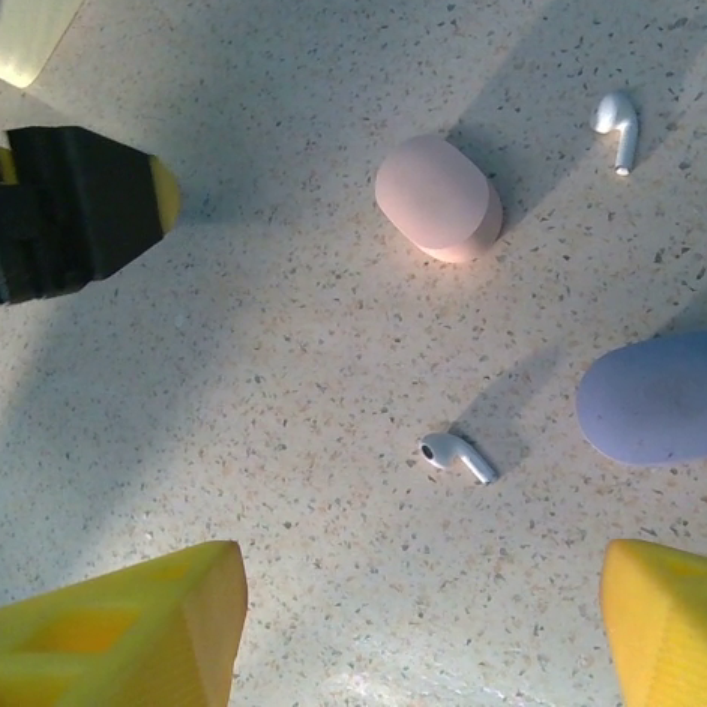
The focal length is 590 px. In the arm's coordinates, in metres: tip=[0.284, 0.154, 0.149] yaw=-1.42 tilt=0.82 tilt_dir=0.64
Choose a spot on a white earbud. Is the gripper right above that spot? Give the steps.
White earbud: at (454, 452)
Where the gripper would land: (593, 529)
Error right in the picture ≈ -0.050 m
Error up in the picture ≈ 0.029 m
Picture right, in the arm's axes = (cos(yaw), sin(yaw)) = (cos(-1.42), sin(-1.42)) = (0.150, -0.989)
Picture up, in the arm's axes = (-sin(yaw), cos(yaw)) = (0.989, 0.150)
Move = error right × picture right + error up × picture up = -0.050 × (0.150, -0.989) + 0.029 × (0.989, 0.150) = (0.021, 0.054) m
Target = tip + move = (0.284, 0.154) + (0.021, 0.054) = (0.305, 0.208) m
Distance to move = √(0.021² + 0.054²) = 0.058 m
Lined up (within 0.02 m)? 0.058 ≥ 0.02, so no
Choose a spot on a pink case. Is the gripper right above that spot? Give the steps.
Pink case: at (439, 197)
Where the gripper would land: (593, 529)
Error right in the picture ≈ -0.045 m
Error up in the picture ≈ 0.129 m
Picture right, in the arm's axes = (cos(yaw), sin(yaw)) = (cos(-1.42), sin(-1.42)) = (0.150, -0.989)
Picture up, in the arm's axes = (-sin(yaw), cos(yaw)) = (0.989, 0.150)
Move = error right × picture right + error up × picture up = -0.045 × (0.150, -0.989) + 0.129 × (0.989, 0.150) = (0.121, 0.064) m
Target = tip + move = (0.284, 0.154) + (0.121, 0.064) = (0.405, 0.218) m
Distance to move = √(0.121² + 0.064²) = 0.137 m
Lined up (within 0.02 m)? 0.137 ≥ 0.02, so no
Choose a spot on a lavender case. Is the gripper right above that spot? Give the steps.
Lavender case: at (674, 397)
Where the gripper would land: (593, 529)
Error right in the picture ≈ 0.034 m
Error up in the picture ≈ 0.041 m
Picture right, in the arm's axes = (cos(yaw), sin(yaw)) = (cos(-1.42), sin(-1.42)) = (0.150, -0.989)
Picture up, in the arm's axes = (-sin(yaw), cos(yaw)) = (0.989, 0.150)
Move = error right × picture right + error up × picture up = 0.034 × (0.150, -0.989) + 0.041 × (0.989, 0.150) = (0.046, -0.027) m
Target = tip + move = (0.284, 0.154) + (0.046, -0.027) = (0.330, 0.127) m
Distance to move = √(0.046² + (-0.027)²) = 0.053 m
Lined up (within 0.02 m)? 0.053 ≥ 0.02, so no
